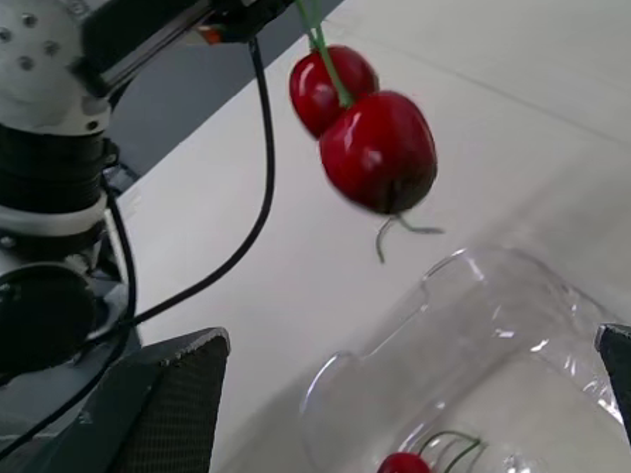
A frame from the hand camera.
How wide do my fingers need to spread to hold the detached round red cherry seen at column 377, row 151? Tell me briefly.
Best guess: 30 mm.
